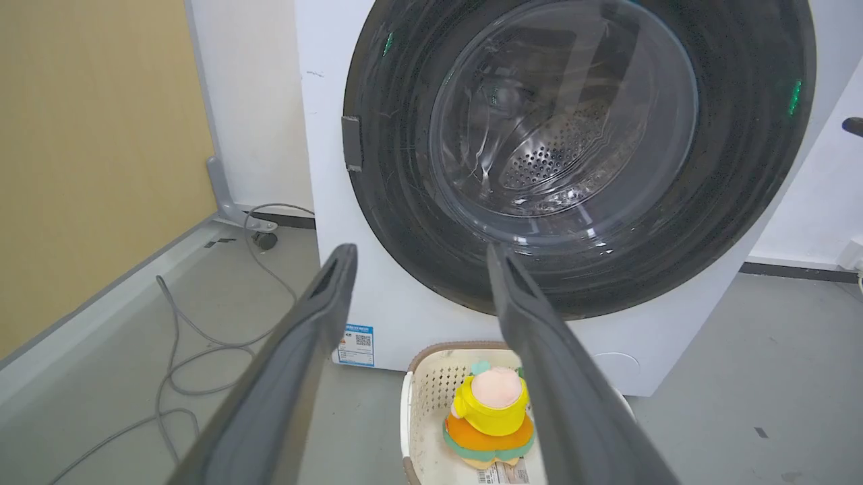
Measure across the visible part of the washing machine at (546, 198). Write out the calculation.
True size ≈ 57.1 cm
Endpoints: (314, 198), (779, 198)
Apparent size = 779 - 314 = 465 px
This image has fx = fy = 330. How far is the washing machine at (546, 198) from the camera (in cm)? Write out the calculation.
Distance = focal length * true size / apparent size = 330 * 57.1 / 465 = 40.5 cm
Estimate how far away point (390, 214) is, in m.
0.430
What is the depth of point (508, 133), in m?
0.444
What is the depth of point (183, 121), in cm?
86.2
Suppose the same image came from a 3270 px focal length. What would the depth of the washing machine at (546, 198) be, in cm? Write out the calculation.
Distance = focal length * true size / apparent size = 3270 * 57.1 / 465 = 401.5 cm
